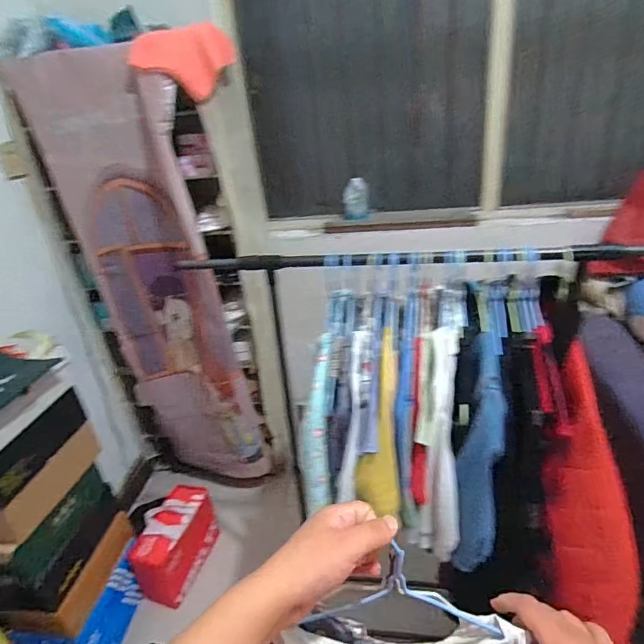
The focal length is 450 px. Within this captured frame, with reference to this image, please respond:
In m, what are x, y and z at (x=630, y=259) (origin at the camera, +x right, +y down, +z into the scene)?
(0.898, -0.183, 1.321)

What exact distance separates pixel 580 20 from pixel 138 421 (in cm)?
218.3

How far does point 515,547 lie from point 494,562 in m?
0.053

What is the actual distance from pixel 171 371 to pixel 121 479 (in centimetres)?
55.6

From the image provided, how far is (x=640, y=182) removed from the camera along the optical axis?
1.397 m

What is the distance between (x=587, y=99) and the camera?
1584 mm

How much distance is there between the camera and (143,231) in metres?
1.436

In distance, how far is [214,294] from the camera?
4.587ft

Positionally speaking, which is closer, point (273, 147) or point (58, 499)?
point (58, 499)

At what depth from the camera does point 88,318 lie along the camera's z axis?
1.651 m

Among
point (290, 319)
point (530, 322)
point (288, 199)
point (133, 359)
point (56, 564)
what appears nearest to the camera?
point (530, 322)

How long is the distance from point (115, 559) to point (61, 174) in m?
1.167

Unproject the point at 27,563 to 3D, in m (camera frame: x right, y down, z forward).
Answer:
(-0.743, 0.610, 1.143)

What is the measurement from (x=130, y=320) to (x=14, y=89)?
29.63 inches

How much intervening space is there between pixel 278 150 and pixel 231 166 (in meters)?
0.469

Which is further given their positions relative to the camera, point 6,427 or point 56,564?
point 56,564

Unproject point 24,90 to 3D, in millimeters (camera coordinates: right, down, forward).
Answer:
(-863, -673, 1318)

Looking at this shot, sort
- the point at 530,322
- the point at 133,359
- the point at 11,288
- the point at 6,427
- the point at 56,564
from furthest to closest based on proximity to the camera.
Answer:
the point at 133,359, the point at 11,288, the point at 56,564, the point at 6,427, the point at 530,322

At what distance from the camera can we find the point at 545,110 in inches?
64.84

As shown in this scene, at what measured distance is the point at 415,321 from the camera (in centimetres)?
83.6

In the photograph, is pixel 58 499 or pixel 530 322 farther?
pixel 58 499

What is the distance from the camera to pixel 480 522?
0.745 meters

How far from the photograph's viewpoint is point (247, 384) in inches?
65.11
